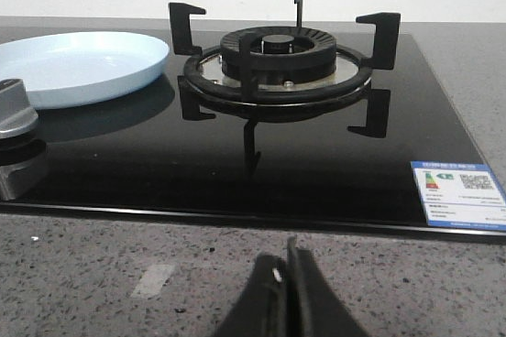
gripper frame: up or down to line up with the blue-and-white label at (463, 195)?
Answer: down
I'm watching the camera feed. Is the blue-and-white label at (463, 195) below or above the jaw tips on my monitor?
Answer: above
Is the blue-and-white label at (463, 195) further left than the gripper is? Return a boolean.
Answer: false
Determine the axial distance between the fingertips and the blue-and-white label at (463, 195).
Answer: 13.0 centimeters
